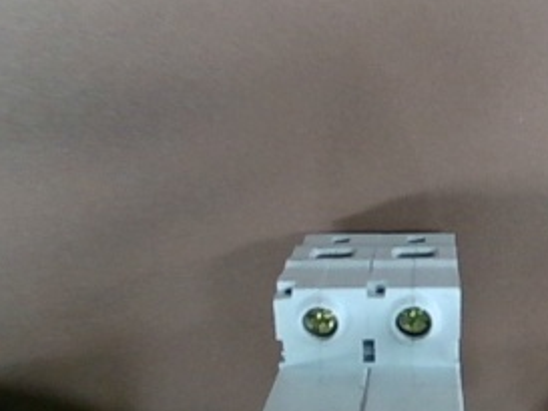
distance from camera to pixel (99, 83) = 19.4 centimetres
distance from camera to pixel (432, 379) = 14.5 centimetres
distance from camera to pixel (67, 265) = 21.3 centimetres
